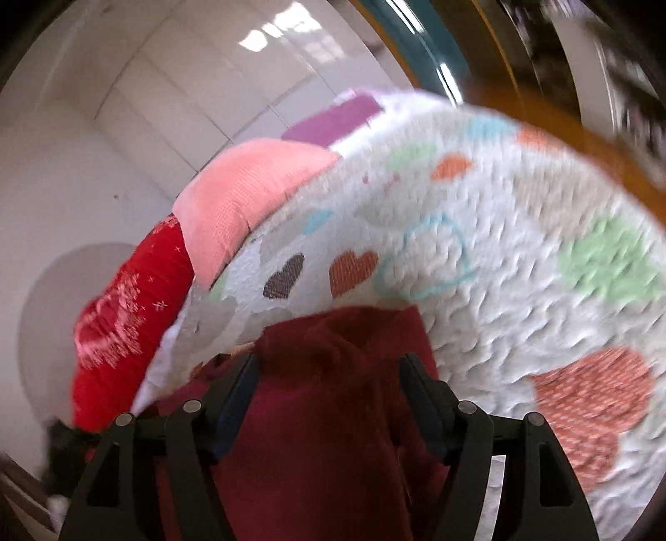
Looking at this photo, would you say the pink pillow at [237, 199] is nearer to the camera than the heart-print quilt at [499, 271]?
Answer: nope
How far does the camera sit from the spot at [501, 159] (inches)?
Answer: 8.4 inches
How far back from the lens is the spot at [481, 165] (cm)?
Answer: 22.6 centimeters
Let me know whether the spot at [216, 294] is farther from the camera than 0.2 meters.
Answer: yep
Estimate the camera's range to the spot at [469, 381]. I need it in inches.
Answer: 5.4 inches
